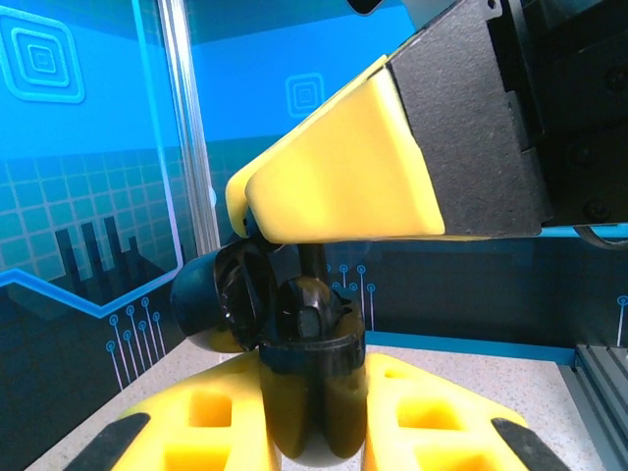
| camera depth of the spot at pixel (539, 352) | 0.669 metres |
| depth reading for the spot at pixel (484, 95) | 0.080 metres |
| camera-nearest of the spot at pixel (109, 335) and the spot at pixel (27, 59) | the spot at pixel (27, 59) |
| depth at the spot at pixel (25, 109) | 0.511 metres |
| the spot at pixel (509, 267) camera range | 0.678 metres |
